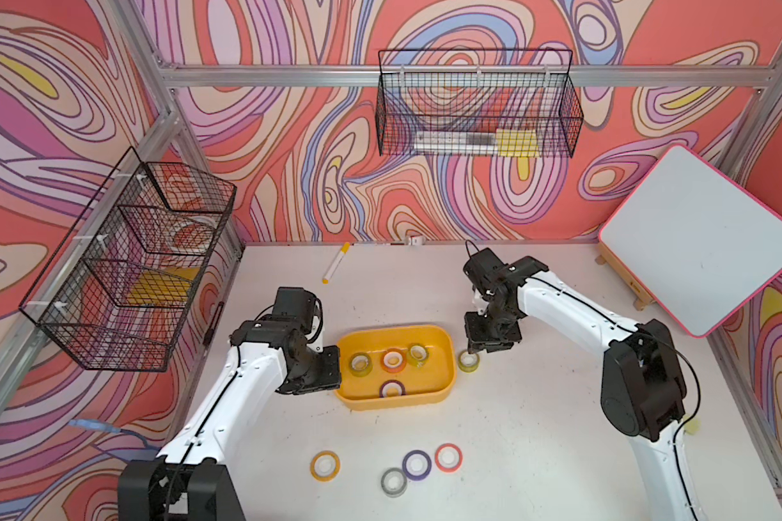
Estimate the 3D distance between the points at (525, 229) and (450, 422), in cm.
56.5
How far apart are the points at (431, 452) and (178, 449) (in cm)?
51.6
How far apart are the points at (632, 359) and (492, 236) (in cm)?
73.4
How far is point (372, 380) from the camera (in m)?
0.98
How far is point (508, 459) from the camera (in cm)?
87.8
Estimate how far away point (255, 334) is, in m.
0.60
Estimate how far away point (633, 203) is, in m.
1.11
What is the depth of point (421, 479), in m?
0.85
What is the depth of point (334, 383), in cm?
75.5
